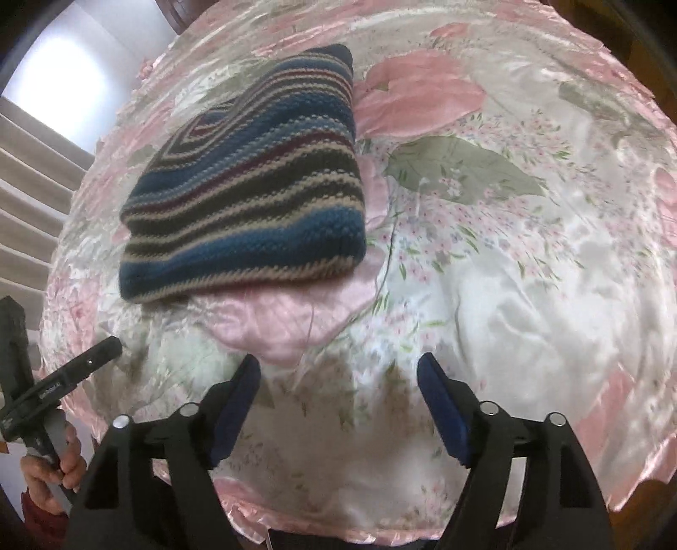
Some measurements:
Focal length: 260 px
Judging from the image, how far is the point at column 204, row 251 from the shiny pink-and-white floral cloth located at column 528, row 262?
Answer: Taking depth into account, the point at column 204, row 251 and the shiny pink-and-white floral cloth located at column 528, row 262 are 23.0 centimeters apart.
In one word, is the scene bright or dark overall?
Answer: Bright
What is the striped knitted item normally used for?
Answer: It looks like a knitted hat, which is normally worn to keep the head warm.
What's the depth of the point at column 522, row 303 in this frame?
Answer: The scene depth at the point at column 522, row 303 is 13.2 centimeters.
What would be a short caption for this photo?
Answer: Gripper over a striped knit on floral fabric
Distance to the point at column 441, row 191 exceeds distance to the shiny pink-and-white floral cloth located at column 528, row 262 by how much?
Answer: The point at column 441, row 191 is more remote from the camera than the shiny pink-and-white floral cloth located at column 528, row 262 by 3.3 centimeters.
